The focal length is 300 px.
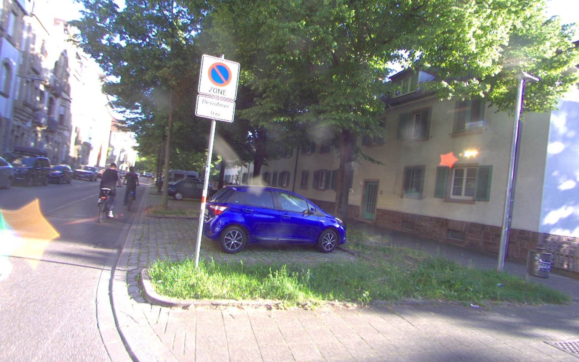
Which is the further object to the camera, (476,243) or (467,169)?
(467,169)

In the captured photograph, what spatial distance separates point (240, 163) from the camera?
870 inches

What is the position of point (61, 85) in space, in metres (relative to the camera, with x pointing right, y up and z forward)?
(-24.61, 10.71, 31.98)

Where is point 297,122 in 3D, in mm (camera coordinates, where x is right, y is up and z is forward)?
(199, 1860, 8626)

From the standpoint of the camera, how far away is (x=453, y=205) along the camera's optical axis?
1269 centimetres

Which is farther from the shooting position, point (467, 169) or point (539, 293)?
point (467, 169)

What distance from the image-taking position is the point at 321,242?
748cm

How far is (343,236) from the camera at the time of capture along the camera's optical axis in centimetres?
786

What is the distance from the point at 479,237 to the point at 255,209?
31.2 feet

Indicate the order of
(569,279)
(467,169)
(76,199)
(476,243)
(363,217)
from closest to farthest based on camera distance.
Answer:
(569,279), (476,243), (467,169), (76,199), (363,217)

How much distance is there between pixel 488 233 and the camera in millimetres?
11252

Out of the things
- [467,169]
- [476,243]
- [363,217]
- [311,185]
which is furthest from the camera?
[311,185]

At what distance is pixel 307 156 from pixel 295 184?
2949 millimetres

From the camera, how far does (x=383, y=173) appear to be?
16.7 metres

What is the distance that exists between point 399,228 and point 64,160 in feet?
135

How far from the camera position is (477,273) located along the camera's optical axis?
711 cm

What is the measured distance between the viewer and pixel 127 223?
32.4ft

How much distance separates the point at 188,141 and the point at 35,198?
13.9 meters

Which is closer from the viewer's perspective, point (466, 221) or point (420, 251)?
point (420, 251)

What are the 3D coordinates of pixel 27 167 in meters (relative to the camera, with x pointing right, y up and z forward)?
(-15.12, 1.19, 17.07)

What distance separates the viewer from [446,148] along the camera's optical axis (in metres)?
13.3

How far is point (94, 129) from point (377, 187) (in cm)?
5055

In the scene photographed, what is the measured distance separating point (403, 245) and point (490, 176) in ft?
14.1
